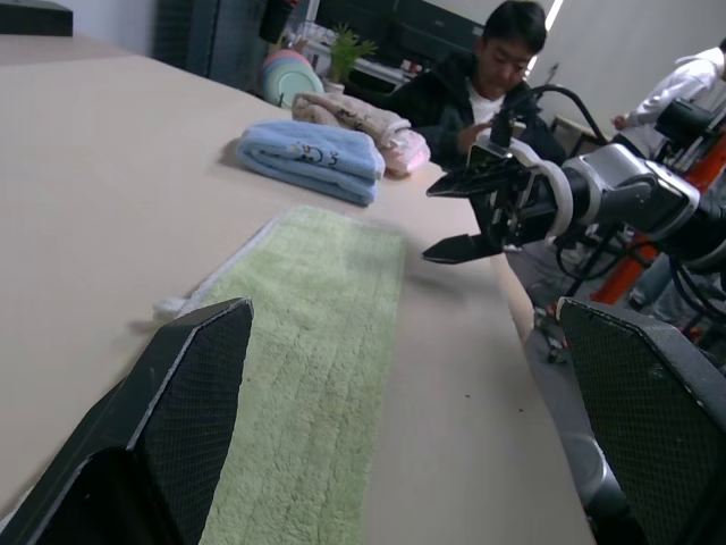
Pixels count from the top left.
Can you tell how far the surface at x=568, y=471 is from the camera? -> The range from the camera to the surface at x=568, y=471 is 244 millimeters.
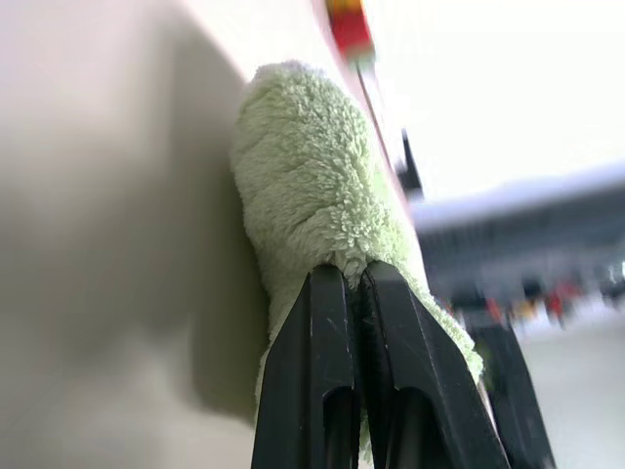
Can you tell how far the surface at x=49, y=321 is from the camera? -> The range from the camera to the surface at x=49, y=321 is 61 millimeters.
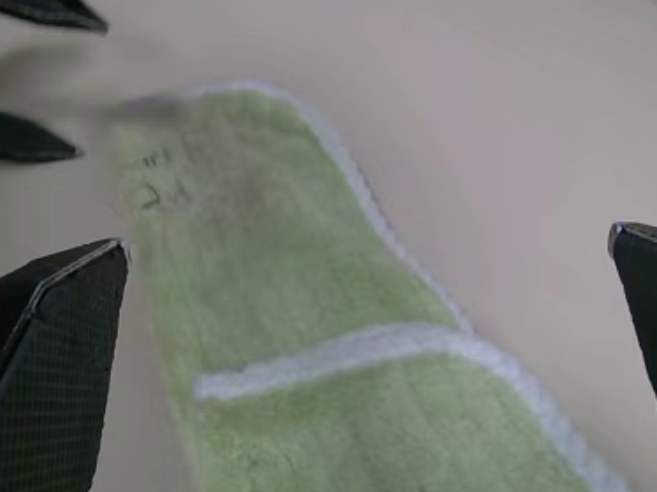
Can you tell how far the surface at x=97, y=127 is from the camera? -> The range from the camera to the surface at x=97, y=127 is 357 millimeters.
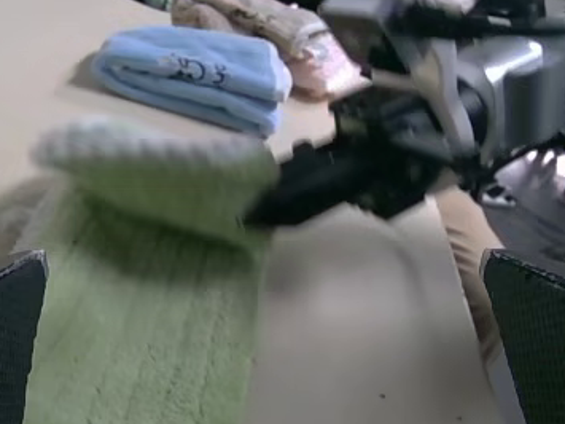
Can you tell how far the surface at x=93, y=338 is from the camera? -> The range from the camera to the surface at x=93, y=338 is 236 millimeters.
